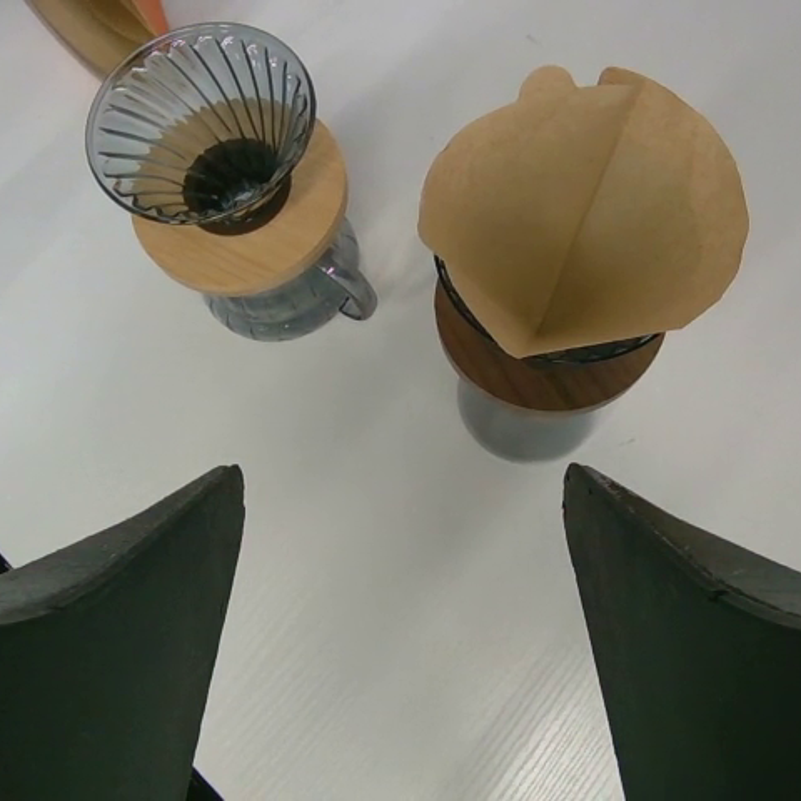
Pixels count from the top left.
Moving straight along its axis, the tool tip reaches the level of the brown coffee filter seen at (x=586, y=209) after 138 mm.
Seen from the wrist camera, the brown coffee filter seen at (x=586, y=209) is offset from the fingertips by 71 mm to the right.
